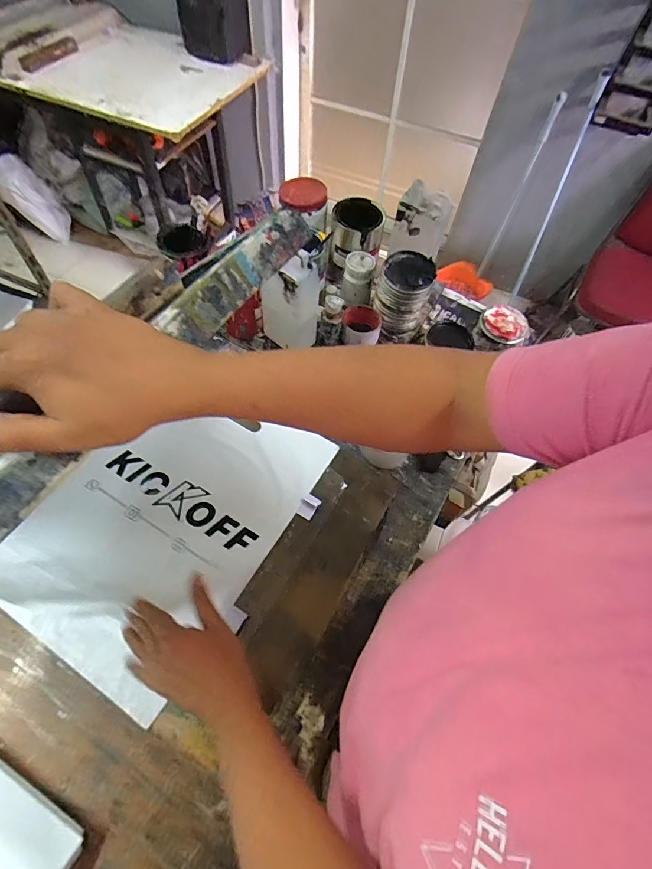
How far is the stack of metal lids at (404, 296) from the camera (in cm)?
83.8
